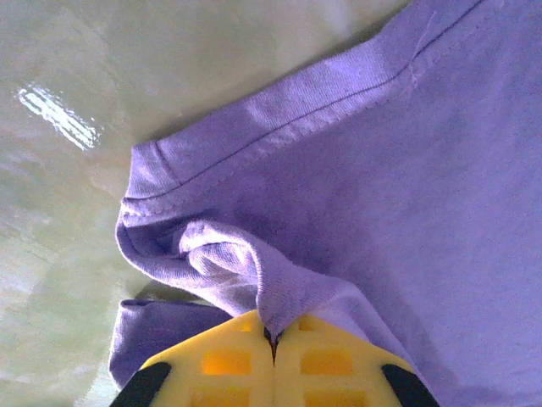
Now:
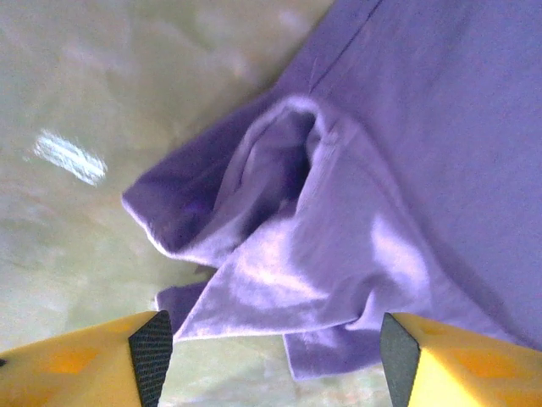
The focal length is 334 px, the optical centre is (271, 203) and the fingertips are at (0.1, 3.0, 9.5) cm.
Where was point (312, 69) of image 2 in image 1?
[427, 26]
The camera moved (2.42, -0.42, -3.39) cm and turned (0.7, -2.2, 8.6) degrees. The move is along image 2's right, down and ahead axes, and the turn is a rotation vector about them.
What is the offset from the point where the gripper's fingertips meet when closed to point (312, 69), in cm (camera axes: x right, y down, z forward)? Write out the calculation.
Same point in image 1: (427, 26)
Lens distortion: small
Without the rotation = (427, 26) rotated by (-0.7, 2.2, -8.6) degrees = (413, 6)
Parallax in x = 413 - 312 = 101 px
Pixels from centre = 413 - 271 = 142 px
Depth = (focal length * move right - pixels from centre * move ahead) / parallax = (334 * 2.42 - 142 * (-3.39)) / 101 = (808.28 - (-481.38)) / 101 = 1289.66 / 101 = 12.8 cm
Right of the camera = (x - centre x) * depth / focal length = (312 - 271) * 12.8 / 334 = 1.6 cm
Down from the camera = (y - centre y) * depth / focal length = (69 - 203) * 12.8 / 334 = -5.1 cm
Offset = (right, down, depth) - fingertips = (1.6, -5.1, 12.8) - (0.1, 3.0, 9.5) = (1.5, -8.1, 3.3) cm
Is that point where the fingertips would close? no
